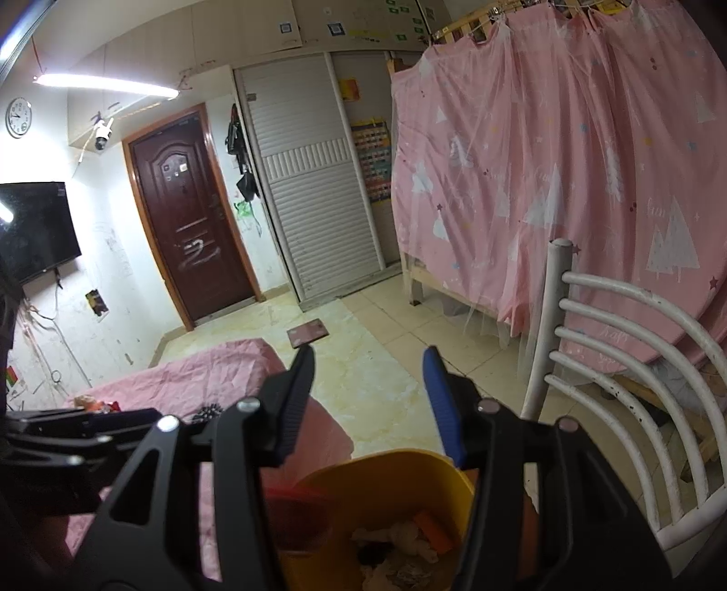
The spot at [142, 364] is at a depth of 1.68 metres.
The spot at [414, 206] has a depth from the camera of 1.50 metres.
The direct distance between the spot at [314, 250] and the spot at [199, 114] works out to 1.76 metres.
